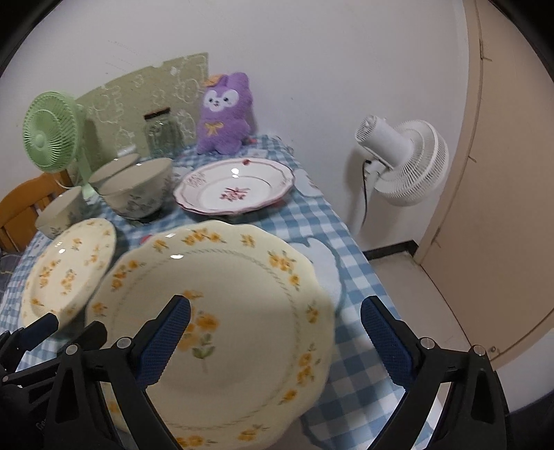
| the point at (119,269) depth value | 17 cm |
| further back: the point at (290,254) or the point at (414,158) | the point at (414,158) |
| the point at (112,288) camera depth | 16 cm |
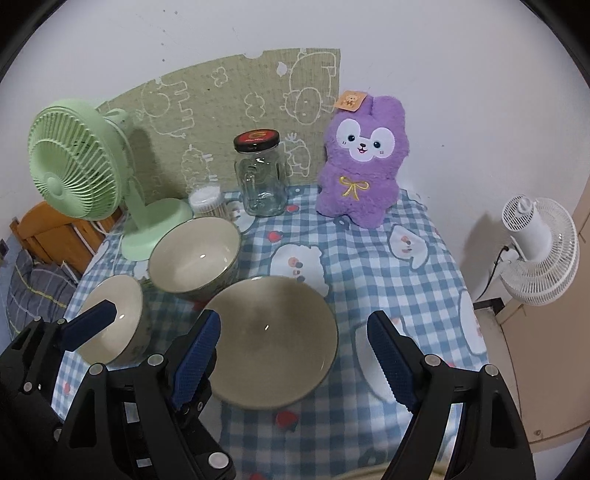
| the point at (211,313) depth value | 11 cm |
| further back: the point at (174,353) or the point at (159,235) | the point at (159,235) |
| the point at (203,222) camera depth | 30 cm |
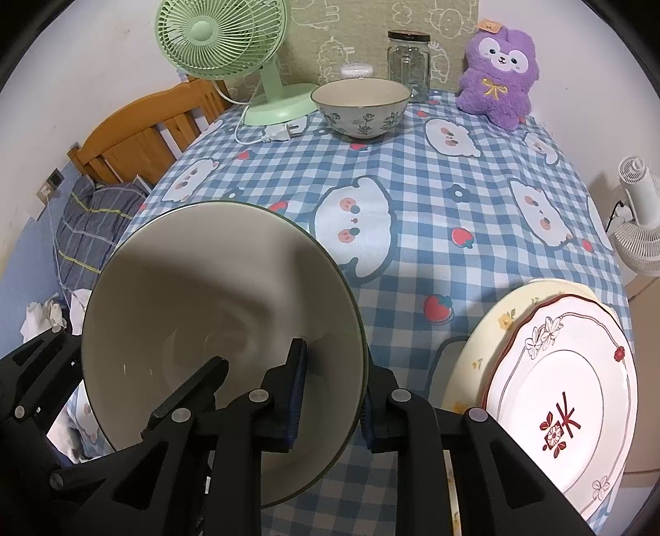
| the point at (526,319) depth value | 11 cm |
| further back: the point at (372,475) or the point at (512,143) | the point at (512,143) |
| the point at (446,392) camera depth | 11 cm |
